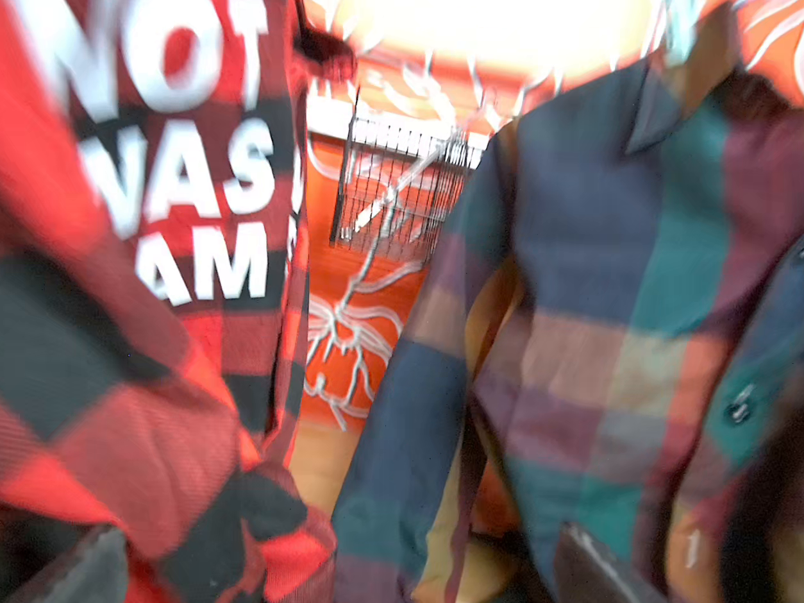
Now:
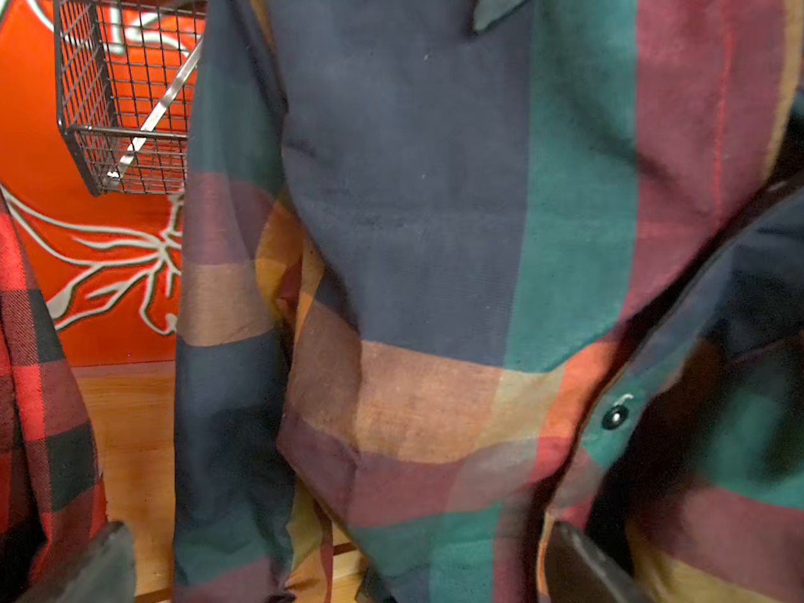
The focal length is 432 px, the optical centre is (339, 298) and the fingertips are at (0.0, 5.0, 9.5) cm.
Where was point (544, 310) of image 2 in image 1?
[660, 300]
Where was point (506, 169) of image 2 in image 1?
[644, 221]
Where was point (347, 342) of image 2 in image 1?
[524, 316]
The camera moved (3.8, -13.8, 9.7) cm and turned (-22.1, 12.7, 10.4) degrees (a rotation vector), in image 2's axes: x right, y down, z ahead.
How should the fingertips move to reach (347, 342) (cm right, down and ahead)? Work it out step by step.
Same point in image 1: (524, 316)
Lens distortion: small
Without the rotation = (524, 316) rotated by (22.1, -12.7, -10.4) degrees = (412, 122)
Shift in y = 122 - 342 = -220 px
Pixels from centre = 122 - 298 = -176 px
Depth = (focal length × move down - pixels from centre × move ahead) / shift = (432 × (-13.8) - (-176) × 9.7) / (-220) = (-5961.6 - (-1707.2)) / (-220) = -4254.4 / (-220) = 19.3 cm
Right of the camera ≈ 0.3 cm
Down from the camera ≈ 1.8 cm
Offset = (right, down, depth) - fingertips = (0.3, 1.8, 19.3) - (0.0, 5.0, 9.5) = (0.3, -3.2, 9.8) cm
Between the fingers? no
